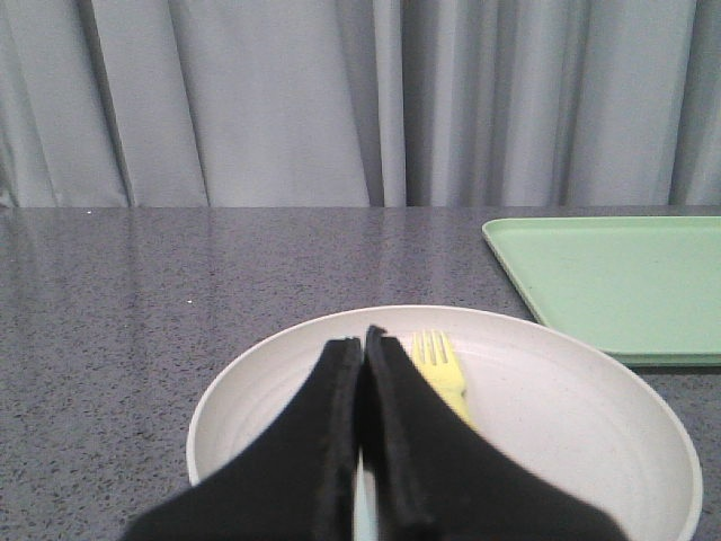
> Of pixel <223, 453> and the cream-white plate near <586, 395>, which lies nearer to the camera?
Pixel <223, 453>.
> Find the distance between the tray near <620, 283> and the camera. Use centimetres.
42.3cm.
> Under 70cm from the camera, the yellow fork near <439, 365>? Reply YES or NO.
YES.
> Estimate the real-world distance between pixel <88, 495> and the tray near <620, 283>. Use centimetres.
37.3cm.
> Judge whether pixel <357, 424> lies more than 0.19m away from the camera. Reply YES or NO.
NO.
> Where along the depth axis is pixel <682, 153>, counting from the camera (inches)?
25.9in.
